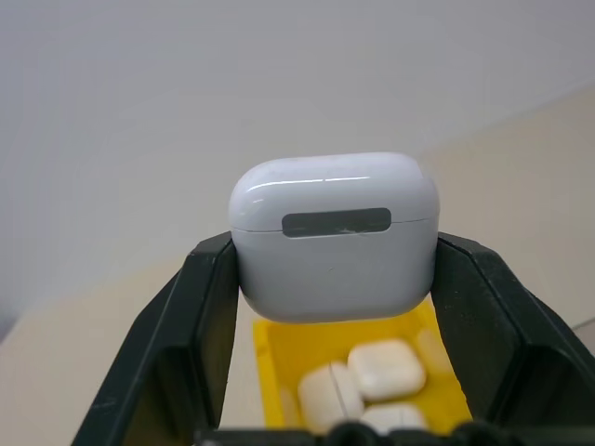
In terms of depth, which comes first from the camera: the white case at (335, 242) or the spot at pixel (535, 418)? Answer in a sentence.
Answer: Pretty sure it's the spot at pixel (535, 418).
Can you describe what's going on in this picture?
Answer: A black gripper is holding a glossy white case with a grey strip on its front. Behind and below it, a yellow container holds more white, rounded items, out of focus. The background is a plain, pale surface.
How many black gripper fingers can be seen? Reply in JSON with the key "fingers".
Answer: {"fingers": 2}
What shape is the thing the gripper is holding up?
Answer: A rectangle with rounded corners
